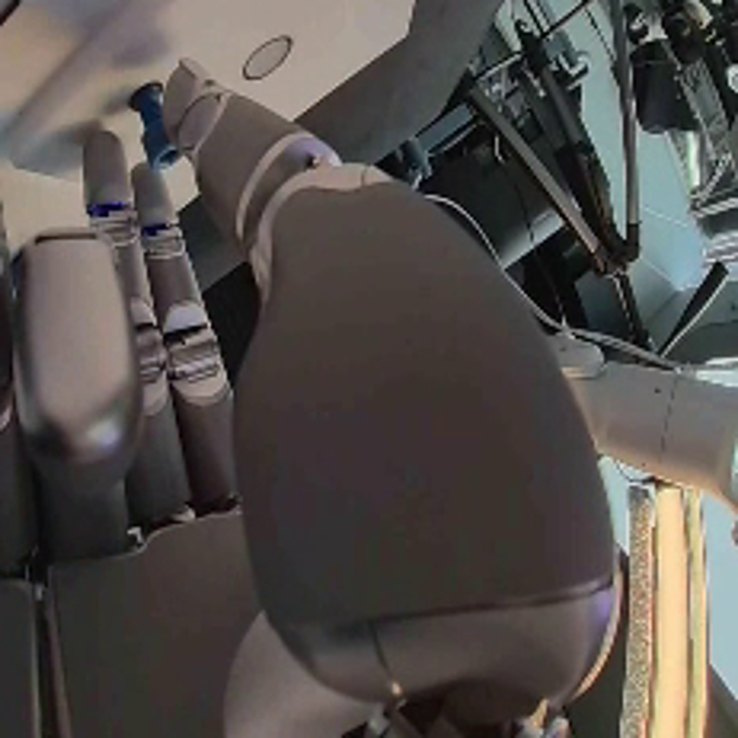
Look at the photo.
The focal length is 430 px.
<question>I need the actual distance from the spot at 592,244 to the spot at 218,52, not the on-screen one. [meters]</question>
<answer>Estimated: 0.697 meters.</answer>
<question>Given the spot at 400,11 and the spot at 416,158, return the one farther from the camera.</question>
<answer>The spot at 416,158, I'd say.</answer>
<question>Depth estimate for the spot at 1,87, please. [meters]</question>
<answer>Roughly 0.068 meters.</answer>
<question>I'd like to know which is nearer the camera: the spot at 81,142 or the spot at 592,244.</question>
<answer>Looks like the spot at 81,142.</answer>
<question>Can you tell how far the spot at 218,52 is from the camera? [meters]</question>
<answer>Roughly 0.116 meters.</answer>
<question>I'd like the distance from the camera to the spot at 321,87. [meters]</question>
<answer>It's 0.216 meters away.</answer>
